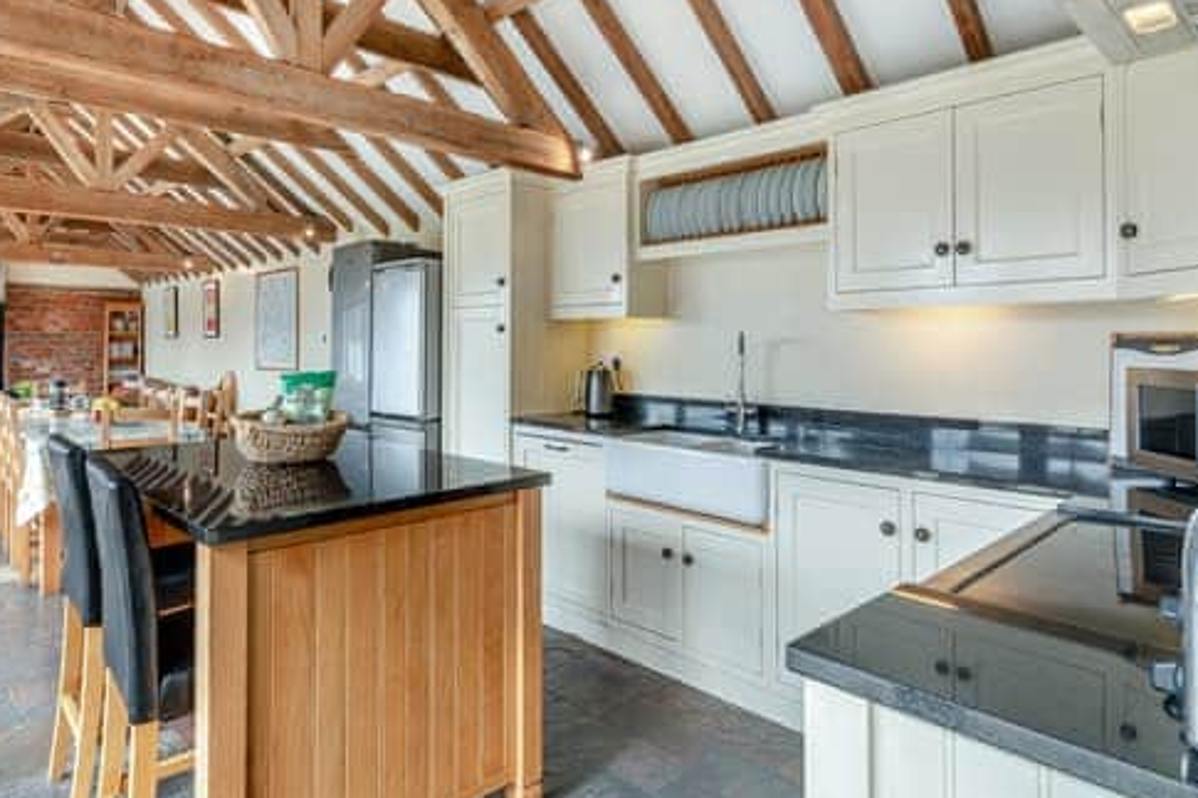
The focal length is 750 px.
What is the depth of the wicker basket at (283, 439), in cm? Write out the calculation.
Opposite edges: (232, 431), (347, 430)
Real size ≈ 33.7 cm
Apparent size = √((347 − 232)² + (431 − 430)²) = 115 px
Distance from the camera = focal length × real size ÷ apparent size = 750 × 33.7 ÷ 115 = 219.8 cm
